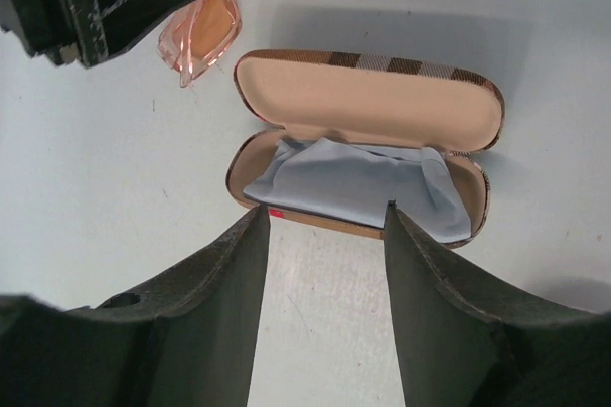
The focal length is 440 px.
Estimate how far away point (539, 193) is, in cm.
25.3
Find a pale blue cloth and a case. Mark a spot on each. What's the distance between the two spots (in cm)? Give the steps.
Pale blue cloth: pixel (333, 179), depth ≈ 26.7 cm
Case: pixel (353, 99), depth ≈ 25.4 cm
Difference in the image plane ≈ 4.9 cm
Depth difference = 26.7 − 25.4 = 1.3 cm
Straight-line distance = √(difference in the image plane² + depth difference²) = √(4.9² + 1.3²) = 5.1 cm
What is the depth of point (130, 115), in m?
0.35
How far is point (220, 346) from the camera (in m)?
0.08
